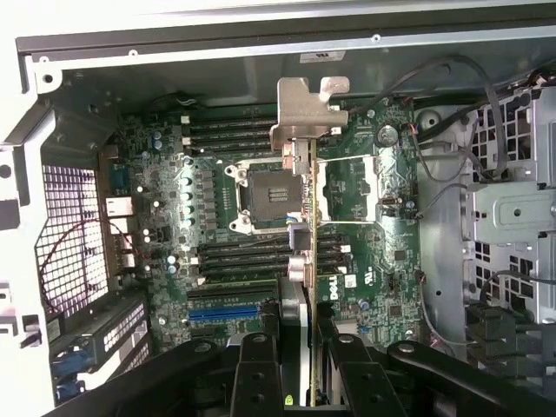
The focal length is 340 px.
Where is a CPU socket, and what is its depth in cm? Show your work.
Pixel: (267, 190)
Opposite edges: (261, 159), (268, 232)
Size in pixels = sqrt((268 - 261)^2 + (232 - 159)^2) = 73 px
True size: about 7.4 cm
Distance from the camera = focal length * true size / size in pixels = 340 * 7.4 / 73 = 34.5 cm
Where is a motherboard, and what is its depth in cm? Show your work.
Pixel: (217, 203)
Opposite edges: (112, 235), (416, 222)
Size in pixels = sqrt((416 - 112)^2 + (235 - 222)^2) = 304 px
True size: about 30.3 cm
Distance from the camera = focal length * true size / size in pixels = 340 * 30.3 / 304 = 33.9 cm
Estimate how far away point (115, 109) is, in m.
0.290
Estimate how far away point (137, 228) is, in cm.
34.1
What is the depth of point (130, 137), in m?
0.340
